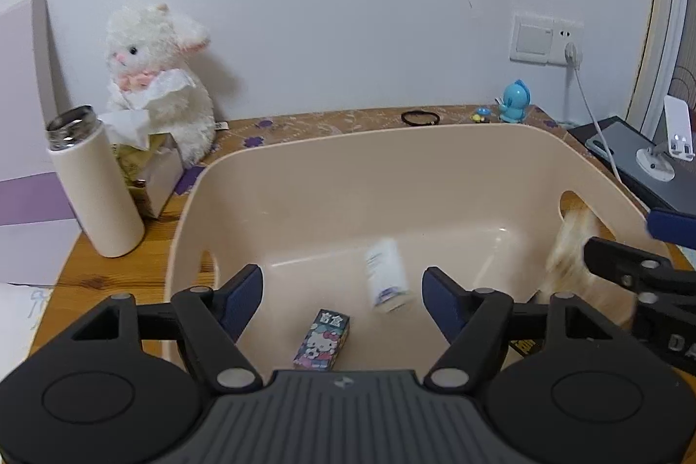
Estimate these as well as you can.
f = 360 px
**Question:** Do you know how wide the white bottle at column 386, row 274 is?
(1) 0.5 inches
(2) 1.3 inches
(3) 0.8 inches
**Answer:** 2

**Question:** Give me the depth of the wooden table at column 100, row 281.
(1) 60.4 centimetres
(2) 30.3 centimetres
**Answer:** 2

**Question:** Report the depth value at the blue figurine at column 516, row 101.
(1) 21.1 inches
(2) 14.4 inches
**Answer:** 1

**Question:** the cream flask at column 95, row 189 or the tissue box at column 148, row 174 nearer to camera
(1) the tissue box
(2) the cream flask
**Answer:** 2

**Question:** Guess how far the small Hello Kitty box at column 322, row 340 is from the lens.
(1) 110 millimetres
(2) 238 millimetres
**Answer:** 2

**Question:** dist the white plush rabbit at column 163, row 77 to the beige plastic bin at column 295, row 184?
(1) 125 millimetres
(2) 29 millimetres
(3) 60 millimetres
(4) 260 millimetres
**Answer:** 4

